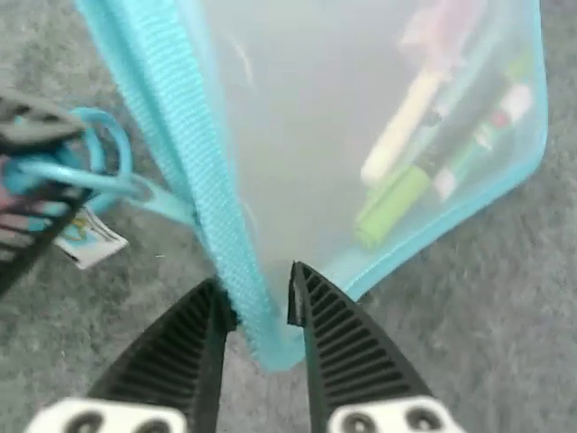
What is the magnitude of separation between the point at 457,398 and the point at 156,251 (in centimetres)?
18.3

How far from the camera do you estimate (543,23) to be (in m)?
0.228

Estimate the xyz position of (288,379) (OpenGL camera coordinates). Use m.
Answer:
(-0.004, -0.084, -0.210)

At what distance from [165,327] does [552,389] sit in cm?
24.3

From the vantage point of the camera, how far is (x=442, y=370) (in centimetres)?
22.7

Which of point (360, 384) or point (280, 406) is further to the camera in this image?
point (280, 406)

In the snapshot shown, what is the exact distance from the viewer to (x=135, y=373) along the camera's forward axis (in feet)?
0.278

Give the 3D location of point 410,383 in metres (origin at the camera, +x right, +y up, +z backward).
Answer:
(0.024, -0.035, -0.085)

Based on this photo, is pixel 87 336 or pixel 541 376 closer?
pixel 87 336

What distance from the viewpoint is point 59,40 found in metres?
0.183

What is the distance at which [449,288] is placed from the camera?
22.5cm

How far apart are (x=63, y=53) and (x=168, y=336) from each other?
0.503ft

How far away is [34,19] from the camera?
0.181 meters

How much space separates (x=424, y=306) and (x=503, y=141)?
0.318 ft

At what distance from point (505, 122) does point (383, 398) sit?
0.593ft

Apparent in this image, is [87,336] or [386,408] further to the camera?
[87,336]

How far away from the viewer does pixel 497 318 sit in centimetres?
23.1

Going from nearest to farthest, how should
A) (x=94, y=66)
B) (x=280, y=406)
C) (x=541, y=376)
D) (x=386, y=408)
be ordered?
1. (x=386, y=408)
2. (x=94, y=66)
3. (x=280, y=406)
4. (x=541, y=376)

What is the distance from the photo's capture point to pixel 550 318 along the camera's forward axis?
238 millimetres

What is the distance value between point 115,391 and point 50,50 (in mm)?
168

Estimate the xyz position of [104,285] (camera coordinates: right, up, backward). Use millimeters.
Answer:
(-91, -32, -192)

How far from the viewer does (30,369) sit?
0.618 feet

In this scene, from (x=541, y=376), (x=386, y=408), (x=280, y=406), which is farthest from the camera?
(x=541, y=376)
